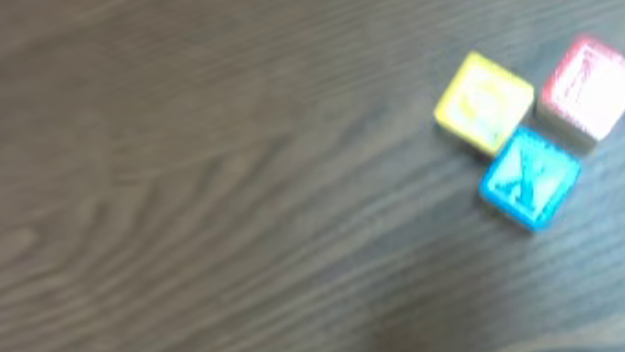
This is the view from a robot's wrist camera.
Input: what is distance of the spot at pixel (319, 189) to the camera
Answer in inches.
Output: The estimated depth of the spot at pixel (319, 189) from the camera is 10.8 in.
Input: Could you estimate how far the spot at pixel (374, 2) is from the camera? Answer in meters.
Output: Along the camera's viewing axis, the spot at pixel (374, 2) is 0.276 m out.
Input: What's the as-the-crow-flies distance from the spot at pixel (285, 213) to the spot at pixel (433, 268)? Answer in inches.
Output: The actual distance between the spot at pixel (285, 213) and the spot at pixel (433, 268) is close to 2.9 in.
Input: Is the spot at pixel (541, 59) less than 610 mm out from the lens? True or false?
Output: True.
